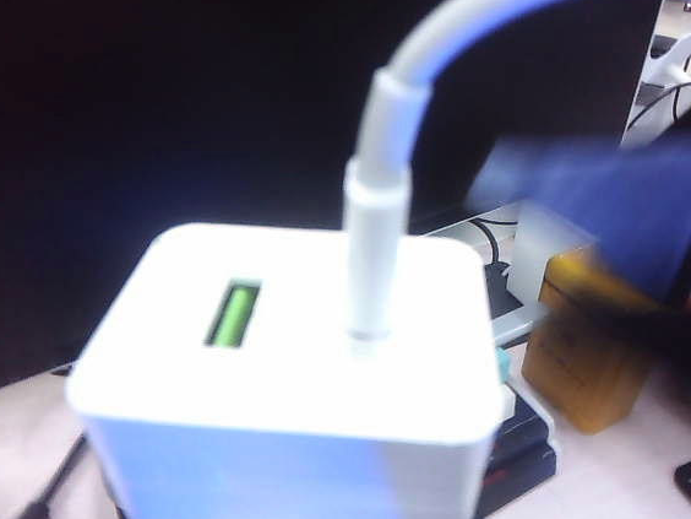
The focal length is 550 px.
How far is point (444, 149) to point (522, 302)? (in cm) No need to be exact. The distance is about 28 centimetres.
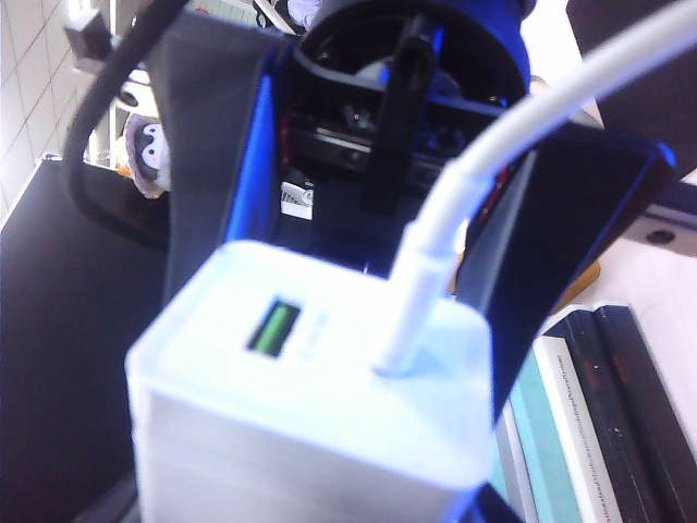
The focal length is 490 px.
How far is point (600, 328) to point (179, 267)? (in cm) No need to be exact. The distance is about 39 centimetres.
